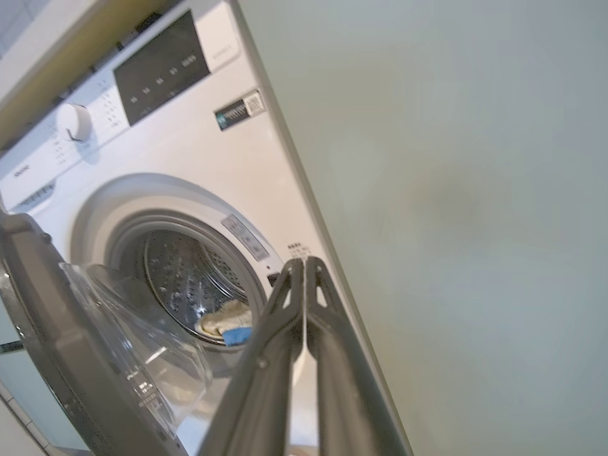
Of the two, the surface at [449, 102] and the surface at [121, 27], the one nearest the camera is the surface at [449, 102].
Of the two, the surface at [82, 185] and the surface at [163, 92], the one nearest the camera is the surface at [163, 92].
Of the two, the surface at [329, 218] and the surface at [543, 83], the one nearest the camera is the surface at [543, 83].
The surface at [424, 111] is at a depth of thirty centimetres.
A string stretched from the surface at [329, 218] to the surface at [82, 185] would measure forty-two centimetres.
